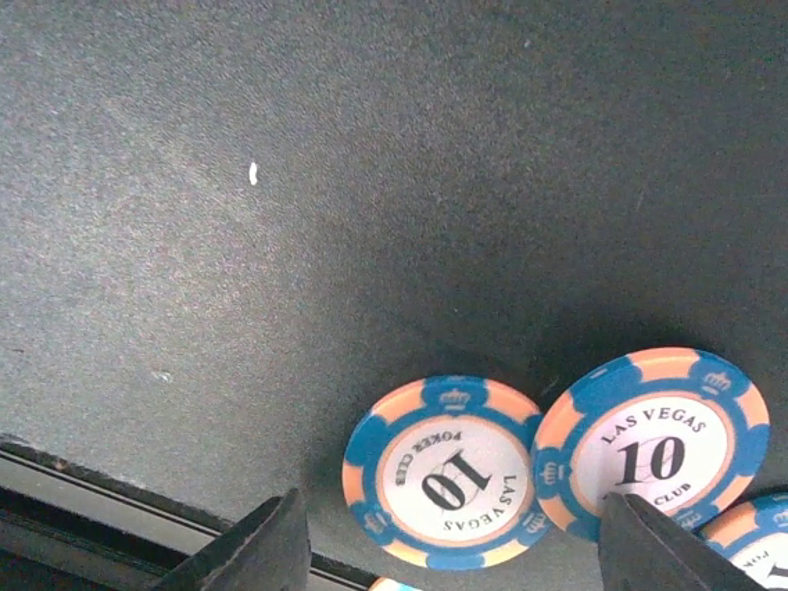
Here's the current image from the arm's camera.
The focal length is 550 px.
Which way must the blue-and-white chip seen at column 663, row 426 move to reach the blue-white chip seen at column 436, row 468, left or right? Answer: Left.
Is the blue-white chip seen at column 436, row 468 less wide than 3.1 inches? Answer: Yes.
